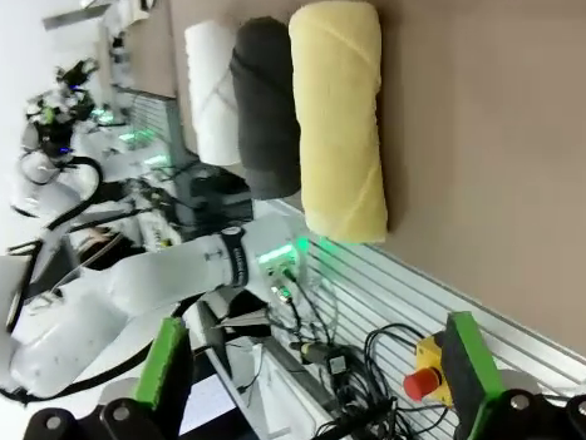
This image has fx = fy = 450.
depth offset the spot at pixel (x=93, y=331) relative to the spot at pixel (x=576, y=401) = 67.7 cm
depth at the spot at pixel (x=26, y=18) = 364.4 cm
the spot at pixel (x=576, y=401) distance from the spot at pixel (x=93, y=331) = 82.1 cm
estimated depth of the spot at pixel (x=346, y=256) = 80.0 cm
true distance the spot at pixel (x=269, y=1) to the spot at pixel (x=304, y=154) = 26.5 cm
